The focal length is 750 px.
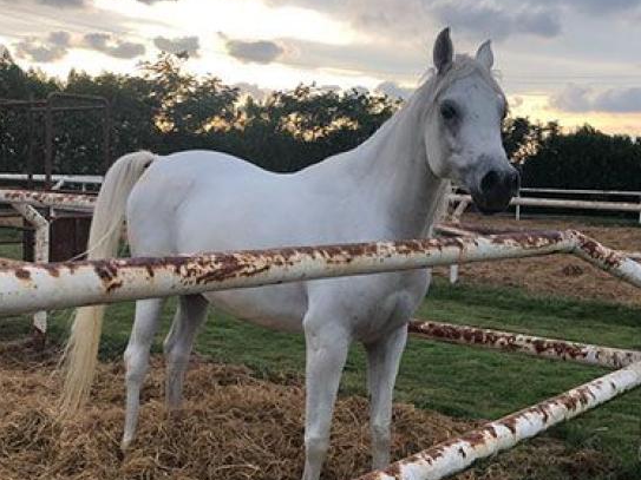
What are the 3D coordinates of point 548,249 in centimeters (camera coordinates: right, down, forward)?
(67, 3, 224)

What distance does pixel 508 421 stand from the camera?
2013 mm

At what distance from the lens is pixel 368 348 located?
3032mm

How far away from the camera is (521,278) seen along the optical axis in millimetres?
9033

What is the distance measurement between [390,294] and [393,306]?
0.06 metres

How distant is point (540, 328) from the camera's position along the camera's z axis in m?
6.60

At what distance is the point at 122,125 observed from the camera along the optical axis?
93.2 feet

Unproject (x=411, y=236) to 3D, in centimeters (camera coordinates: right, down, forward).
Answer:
(34, -1, 282)

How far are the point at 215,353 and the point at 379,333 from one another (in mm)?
2820

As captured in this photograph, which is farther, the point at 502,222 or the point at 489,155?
the point at 502,222

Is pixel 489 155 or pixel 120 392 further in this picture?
pixel 120 392

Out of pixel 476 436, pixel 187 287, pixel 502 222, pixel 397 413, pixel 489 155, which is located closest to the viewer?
pixel 187 287

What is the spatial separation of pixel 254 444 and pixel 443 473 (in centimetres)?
181

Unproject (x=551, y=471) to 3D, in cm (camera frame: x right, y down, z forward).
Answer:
(100, 100, 327)

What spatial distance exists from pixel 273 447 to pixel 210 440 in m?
0.28

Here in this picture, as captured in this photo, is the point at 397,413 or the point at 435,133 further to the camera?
the point at 397,413

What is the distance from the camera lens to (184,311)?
382 centimetres

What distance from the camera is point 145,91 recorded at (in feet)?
107

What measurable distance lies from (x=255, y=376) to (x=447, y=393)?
1209 mm

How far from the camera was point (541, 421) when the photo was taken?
2115 mm

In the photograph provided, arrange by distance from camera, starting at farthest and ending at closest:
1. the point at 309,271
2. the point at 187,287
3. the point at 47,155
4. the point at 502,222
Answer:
the point at 502,222 > the point at 47,155 > the point at 309,271 > the point at 187,287

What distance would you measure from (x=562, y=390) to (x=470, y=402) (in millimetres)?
690

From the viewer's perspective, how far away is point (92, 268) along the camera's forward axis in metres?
1.03
